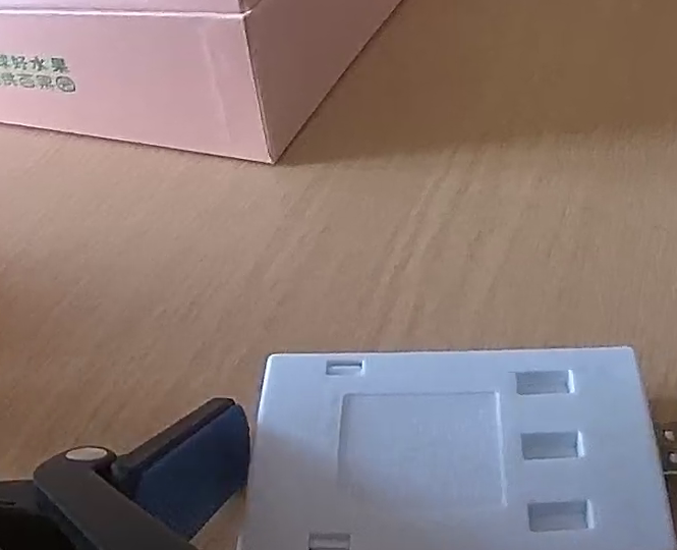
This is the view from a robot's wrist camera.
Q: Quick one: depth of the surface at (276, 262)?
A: Close to 206 millimeters.
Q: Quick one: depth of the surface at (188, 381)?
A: Close to 181 millimeters.
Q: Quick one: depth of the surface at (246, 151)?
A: Close to 235 millimeters.
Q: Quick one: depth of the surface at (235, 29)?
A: Close to 204 millimeters.
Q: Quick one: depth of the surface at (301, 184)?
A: Close to 230 millimeters.
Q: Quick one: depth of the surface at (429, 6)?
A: Close to 307 millimeters.
